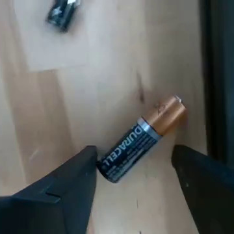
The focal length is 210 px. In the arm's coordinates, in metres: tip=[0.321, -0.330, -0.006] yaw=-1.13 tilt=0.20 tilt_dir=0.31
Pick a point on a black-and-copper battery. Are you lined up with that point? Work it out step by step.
Black-and-copper battery: pixel (139, 139)
Spot straight below the gripper: (140, 152)
Error right in the picture ≈ -0.002 m
Error up in the picture ≈ 0.011 m
Picture right, in the arm's axes = (cos(yaw), sin(yaw)) = (cos(-1.13), sin(-1.13)) = (0.427, -0.904)
Picture up, in the arm's axes = (-sin(yaw), cos(yaw)) = (0.904, 0.427)
Move = error right × picture right + error up × picture up = -0.002 × (0.427, -0.904) + 0.011 × (0.904, 0.427) = (0.009, 0.007) m
New position = tip + move = (0.321, -0.330) + (0.009, 0.007) = (0.330, -0.323) m
Distance to move = √(0.009² + 0.007²) = 0.011 m
Lined up (within 0.02 m)? 0.011 < 0.02, so yes
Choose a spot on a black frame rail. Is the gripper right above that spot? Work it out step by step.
Black frame rail: pixel (227, 85)
Spot straight below the gripper: (140, 152)
Error right in the picture ≈ 0.034 m
Error up in the picture ≈ 0.035 m
Picture right, in the arm's axes = (cos(yaw), sin(yaw)) = (cos(-1.13), sin(-1.13)) = (0.427, -0.904)
Picture up, in the arm's axes = (-sin(yaw), cos(yaw)) = (0.904, 0.427)
Move = error right × picture right + error up × picture up = 0.034 × (0.427, -0.904) + 0.035 × (0.904, 0.427) = (0.046, -0.016) m
New position = tip + move = (0.321, -0.330) + (0.046, -0.016) = (0.367, -0.346) m
Distance to move = √(0.046² + (-0.016)²) = 0.049 m
Lined up (within 0.02 m)? 0.049 ≥ 0.02, so no
